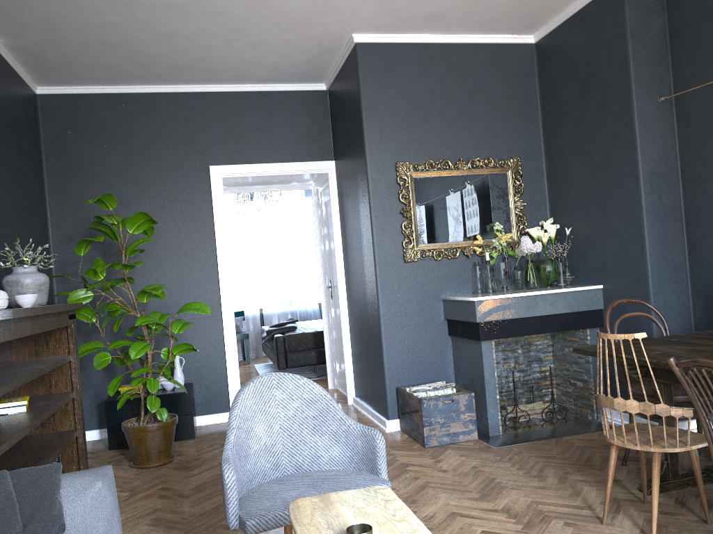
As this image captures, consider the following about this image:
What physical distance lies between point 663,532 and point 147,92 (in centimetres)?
498

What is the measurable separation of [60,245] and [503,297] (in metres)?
3.66

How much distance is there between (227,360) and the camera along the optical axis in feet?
17.9

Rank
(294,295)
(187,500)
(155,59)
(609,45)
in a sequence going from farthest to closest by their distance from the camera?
(294,295) → (155,59) → (609,45) → (187,500)

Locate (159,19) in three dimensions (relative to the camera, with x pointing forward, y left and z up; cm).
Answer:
(409, 130, 171)

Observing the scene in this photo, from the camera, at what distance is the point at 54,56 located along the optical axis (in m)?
4.56

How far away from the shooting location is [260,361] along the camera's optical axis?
9638 mm

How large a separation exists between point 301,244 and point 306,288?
29.3 inches

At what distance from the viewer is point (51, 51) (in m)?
4.47

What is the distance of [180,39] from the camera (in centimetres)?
446

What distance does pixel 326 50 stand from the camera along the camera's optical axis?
4.91 metres

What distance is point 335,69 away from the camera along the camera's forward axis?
5.29 m

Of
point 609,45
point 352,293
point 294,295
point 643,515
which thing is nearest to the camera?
point 643,515

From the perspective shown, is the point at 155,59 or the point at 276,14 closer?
the point at 276,14

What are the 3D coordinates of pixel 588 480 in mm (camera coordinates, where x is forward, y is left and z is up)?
(3271, -1227, -1078)

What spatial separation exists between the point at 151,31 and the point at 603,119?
3181mm

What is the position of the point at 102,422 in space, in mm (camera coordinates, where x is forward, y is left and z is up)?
(5255, 2160, -1241)

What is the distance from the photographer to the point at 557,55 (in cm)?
472

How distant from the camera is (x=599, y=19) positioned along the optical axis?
4.21 m

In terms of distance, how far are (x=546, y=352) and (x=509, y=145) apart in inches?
66.4

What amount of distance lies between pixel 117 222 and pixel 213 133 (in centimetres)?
148

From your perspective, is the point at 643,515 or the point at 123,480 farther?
the point at 123,480

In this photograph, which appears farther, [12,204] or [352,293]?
[352,293]
